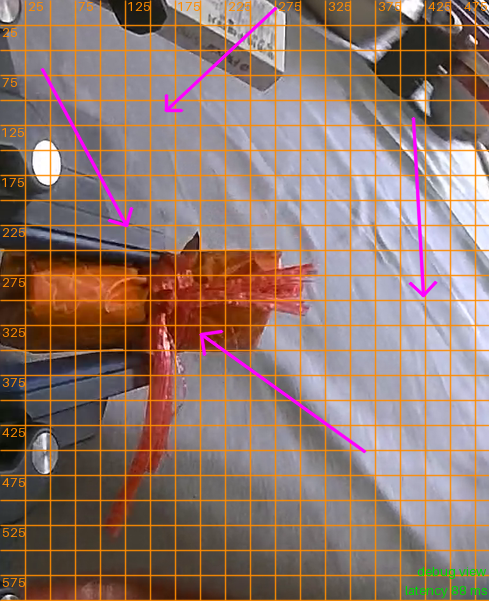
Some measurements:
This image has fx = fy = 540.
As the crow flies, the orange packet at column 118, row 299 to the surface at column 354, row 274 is 23.9 cm.
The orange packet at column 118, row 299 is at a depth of 10.9 cm.
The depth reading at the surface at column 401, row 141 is 53.2 cm.
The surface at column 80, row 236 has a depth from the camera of 9.1 cm.
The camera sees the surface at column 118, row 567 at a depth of 18.0 cm.
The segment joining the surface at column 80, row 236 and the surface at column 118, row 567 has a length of 14.3 cm.
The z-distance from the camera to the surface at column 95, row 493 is 17.4 cm.
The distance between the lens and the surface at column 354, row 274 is 32.8 cm.
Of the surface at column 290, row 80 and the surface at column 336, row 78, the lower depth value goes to the surface at column 290, row 80.
